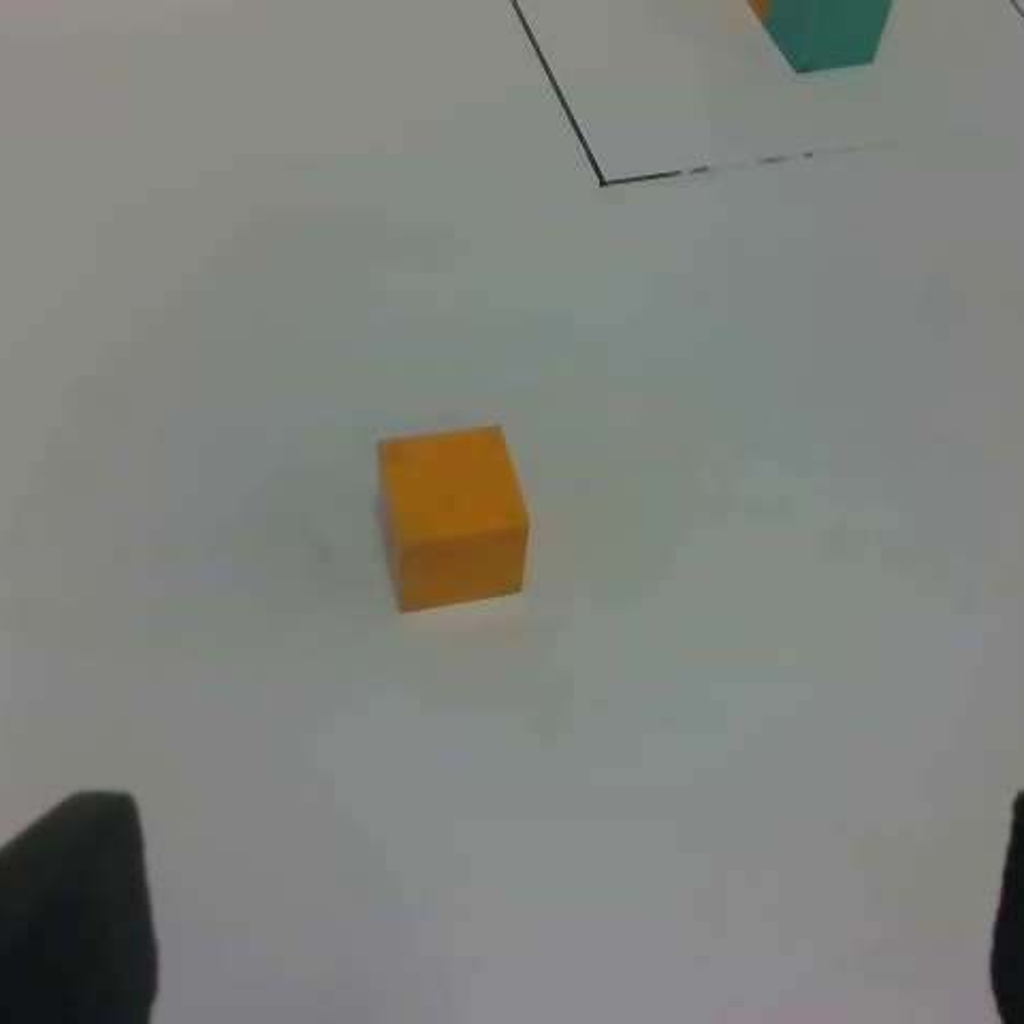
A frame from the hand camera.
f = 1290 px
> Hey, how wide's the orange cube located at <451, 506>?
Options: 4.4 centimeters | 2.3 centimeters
4.4 centimeters
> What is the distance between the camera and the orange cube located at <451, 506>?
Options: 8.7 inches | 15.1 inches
15.1 inches
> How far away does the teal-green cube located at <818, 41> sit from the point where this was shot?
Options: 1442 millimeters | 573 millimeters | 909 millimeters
573 millimeters
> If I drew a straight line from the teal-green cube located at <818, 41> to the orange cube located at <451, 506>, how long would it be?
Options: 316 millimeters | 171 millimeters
316 millimeters
